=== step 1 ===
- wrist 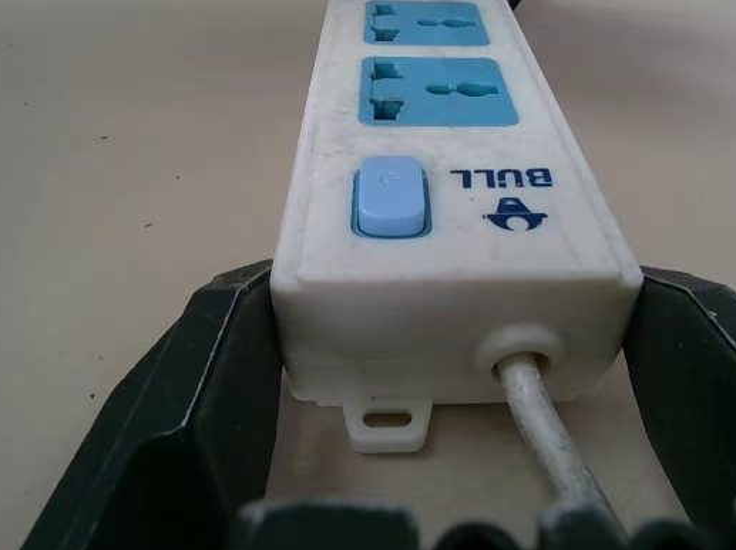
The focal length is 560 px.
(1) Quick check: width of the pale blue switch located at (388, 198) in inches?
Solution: About 0.4 inches
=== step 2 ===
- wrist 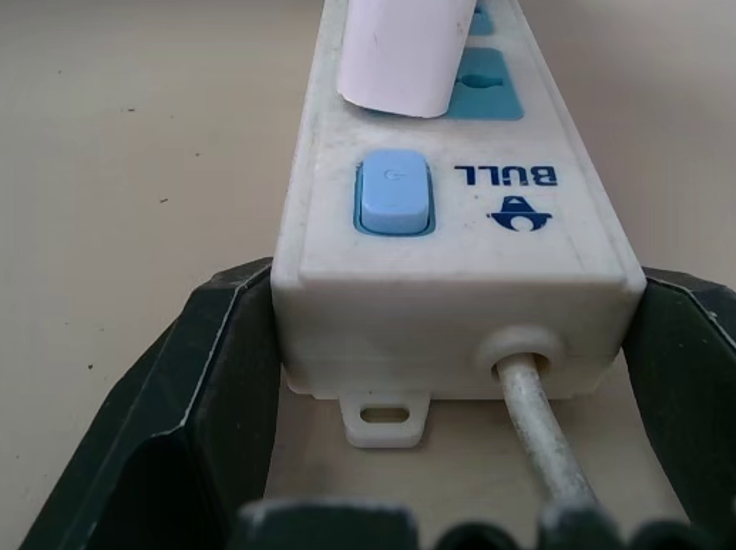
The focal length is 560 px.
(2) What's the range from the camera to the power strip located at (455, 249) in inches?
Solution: About 3.2 inches
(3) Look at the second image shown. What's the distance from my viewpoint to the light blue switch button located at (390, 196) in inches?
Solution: About 3.3 inches
